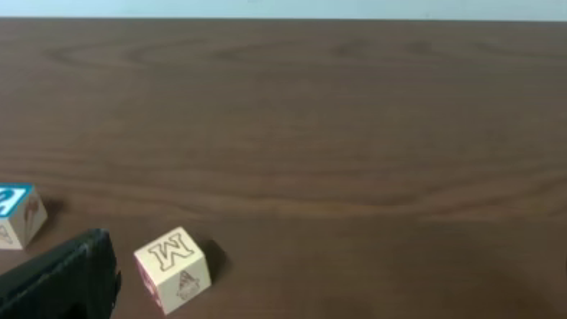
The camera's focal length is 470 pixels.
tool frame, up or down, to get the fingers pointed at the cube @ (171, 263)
down
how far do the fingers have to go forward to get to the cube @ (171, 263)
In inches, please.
4.9 inches
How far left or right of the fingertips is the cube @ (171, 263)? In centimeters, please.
left 9.2 centimeters
